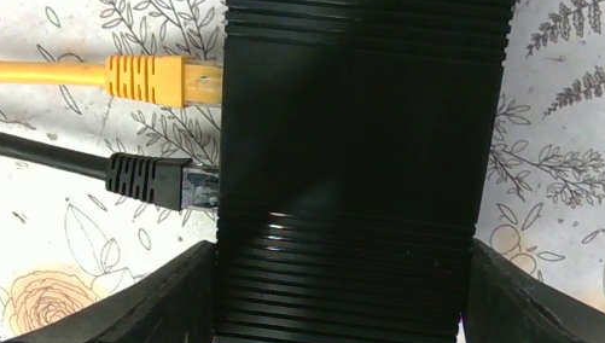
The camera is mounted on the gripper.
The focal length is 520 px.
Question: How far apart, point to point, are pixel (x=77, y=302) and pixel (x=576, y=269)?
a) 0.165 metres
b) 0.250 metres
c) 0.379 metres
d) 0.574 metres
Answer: a

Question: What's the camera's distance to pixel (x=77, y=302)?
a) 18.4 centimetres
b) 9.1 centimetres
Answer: a

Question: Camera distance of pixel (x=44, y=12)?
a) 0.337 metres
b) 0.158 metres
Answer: b

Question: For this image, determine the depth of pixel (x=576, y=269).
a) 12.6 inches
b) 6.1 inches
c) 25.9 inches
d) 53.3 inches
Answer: b

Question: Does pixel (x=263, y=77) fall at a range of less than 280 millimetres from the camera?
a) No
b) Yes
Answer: b

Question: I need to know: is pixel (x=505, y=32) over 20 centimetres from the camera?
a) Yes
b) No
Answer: b

